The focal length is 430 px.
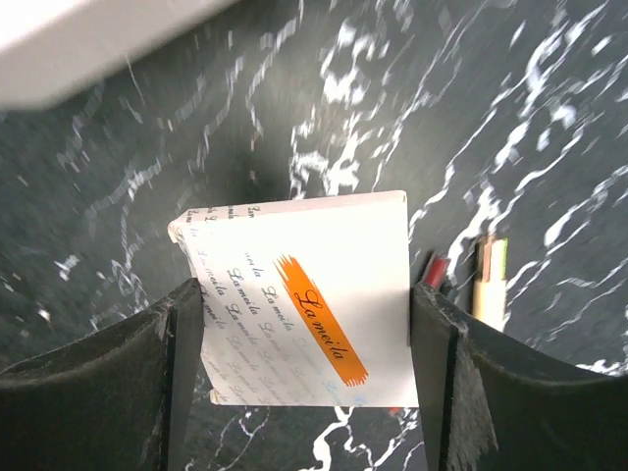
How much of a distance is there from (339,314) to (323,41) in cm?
17.5

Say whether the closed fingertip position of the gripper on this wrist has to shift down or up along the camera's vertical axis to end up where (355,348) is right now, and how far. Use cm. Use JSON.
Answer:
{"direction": "down", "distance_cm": 2.0}

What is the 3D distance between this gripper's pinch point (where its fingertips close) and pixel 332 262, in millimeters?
23

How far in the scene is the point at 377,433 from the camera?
12.43 inches

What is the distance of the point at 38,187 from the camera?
249mm

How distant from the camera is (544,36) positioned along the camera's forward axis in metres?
0.260

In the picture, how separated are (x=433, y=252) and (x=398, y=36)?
0.137 meters

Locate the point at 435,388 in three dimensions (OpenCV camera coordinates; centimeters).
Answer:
(3.0, 3.8, 10.4)

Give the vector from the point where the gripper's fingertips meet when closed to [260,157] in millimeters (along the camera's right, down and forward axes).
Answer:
(-31, -66, 110)

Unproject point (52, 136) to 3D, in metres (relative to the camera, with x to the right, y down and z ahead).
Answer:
(-0.146, -0.055, 0.243)

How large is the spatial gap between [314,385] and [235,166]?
0.148m

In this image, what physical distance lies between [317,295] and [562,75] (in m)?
0.240

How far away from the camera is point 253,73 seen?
0.247m

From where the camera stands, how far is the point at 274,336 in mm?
148

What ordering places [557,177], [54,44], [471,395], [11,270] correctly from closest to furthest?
[471,395]
[54,44]
[11,270]
[557,177]

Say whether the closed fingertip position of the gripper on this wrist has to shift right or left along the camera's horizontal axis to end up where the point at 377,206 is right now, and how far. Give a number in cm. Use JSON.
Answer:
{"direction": "right", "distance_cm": 1.9}

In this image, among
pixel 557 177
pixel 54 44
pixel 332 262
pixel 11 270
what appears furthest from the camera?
pixel 557 177

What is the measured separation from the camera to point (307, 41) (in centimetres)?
24.6

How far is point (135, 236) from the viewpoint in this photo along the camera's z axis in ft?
0.859

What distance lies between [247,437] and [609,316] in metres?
0.288

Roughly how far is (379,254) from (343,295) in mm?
19

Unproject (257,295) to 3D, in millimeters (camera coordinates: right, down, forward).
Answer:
(-18, 20, 140)

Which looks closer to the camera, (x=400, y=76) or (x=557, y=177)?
(x=400, y=76)

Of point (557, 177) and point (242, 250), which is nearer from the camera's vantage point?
point (242, 250)

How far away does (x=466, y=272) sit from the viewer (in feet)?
0.960

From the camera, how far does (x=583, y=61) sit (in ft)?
0.874

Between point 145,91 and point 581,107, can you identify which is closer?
point 145,91
